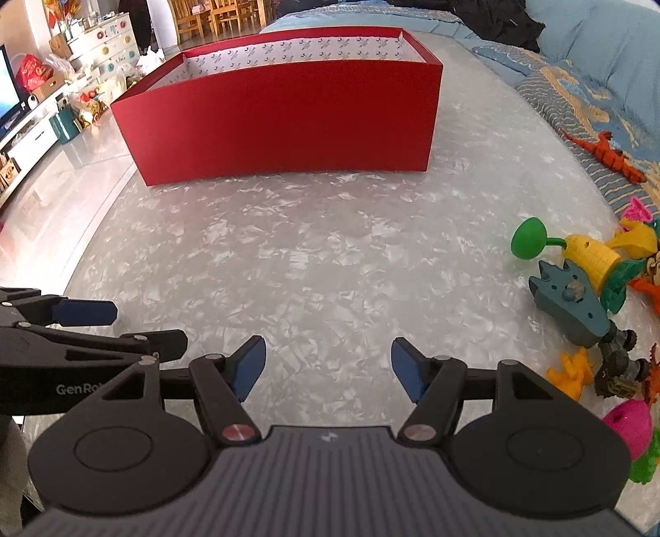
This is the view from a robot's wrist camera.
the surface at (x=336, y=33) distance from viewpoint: 30.6 cm
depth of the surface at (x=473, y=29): 90.5 cm
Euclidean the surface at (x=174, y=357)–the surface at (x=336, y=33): 39.2 cm
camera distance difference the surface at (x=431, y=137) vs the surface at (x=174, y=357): 8.6 cm
